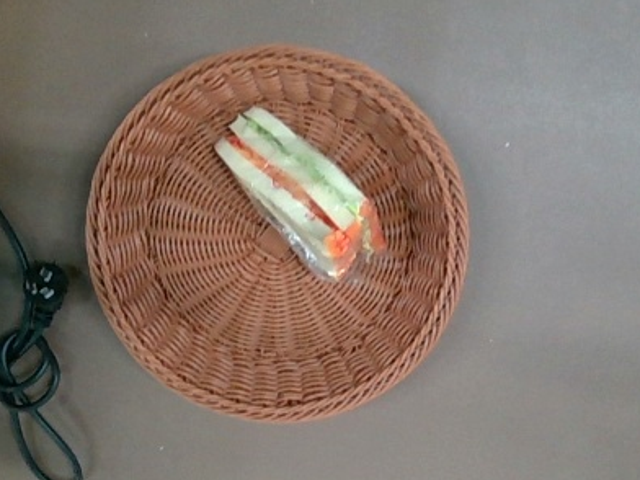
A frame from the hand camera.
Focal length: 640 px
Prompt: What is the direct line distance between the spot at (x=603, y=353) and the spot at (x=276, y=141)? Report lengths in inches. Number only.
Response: 13.6

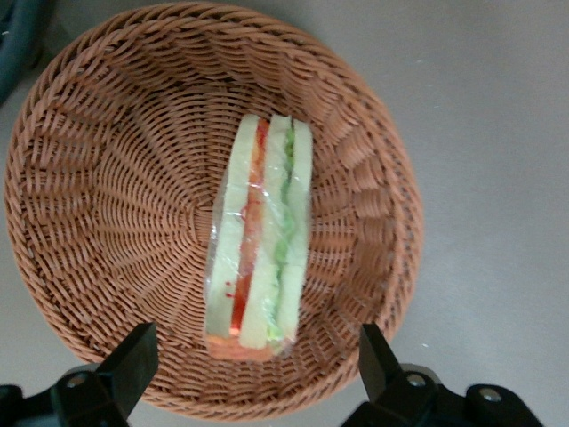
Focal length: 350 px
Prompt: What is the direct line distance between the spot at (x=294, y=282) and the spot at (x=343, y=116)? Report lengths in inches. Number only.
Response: 4.2

